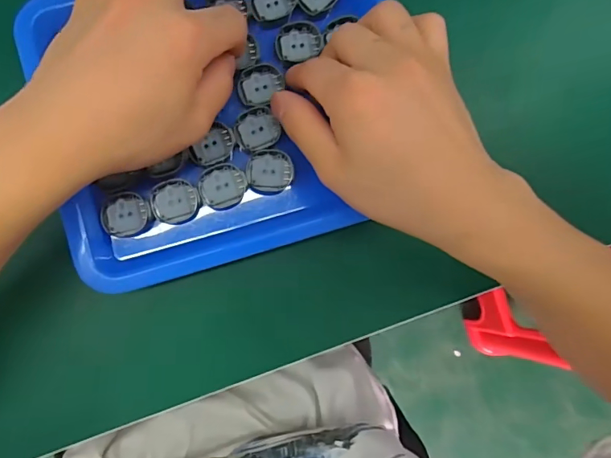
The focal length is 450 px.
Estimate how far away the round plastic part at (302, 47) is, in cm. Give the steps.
Edge pixels: (276, 52), (322, 35)
Actual span ≈ 3.1 cm
Span in the image = √((322 - 276)² + (52 - 35)²) = 49 px
Distance from the camera = focal length × actual span / span in the image = 450 × 3.1 / 49 = 28.5 cm
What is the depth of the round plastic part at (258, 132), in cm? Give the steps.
Edge pixels: (236, 137), (279, 123)
Actual span ≈ 2.7 cm
Span in the image = √((279 - 236)² + (137 - 123)²) = 45 px
Distance from the camera = focal length × actual span / span in the image = 450 × 2.7 / 45 = 27.0 cm
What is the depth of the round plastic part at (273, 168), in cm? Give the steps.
Edge pixels: (245, 171), (294, 171)
Actual span ≈ 3.0 cm
Span in the image = 294 - 245 = 49 px
Distance from the camera = focal length × actual span / span in the image = 450 × 3.0 / 49 = 27.6 cm
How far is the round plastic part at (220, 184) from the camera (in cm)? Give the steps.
Edge pixels: (198, 187), (247, 187)
Actual span ≈ 3.0 cm
Span in the image = 247 - 198 = 49 px
Distance from the camera = focal length × actual span / span in the image = 450 × 3.0 / 49 = 27.6 cm
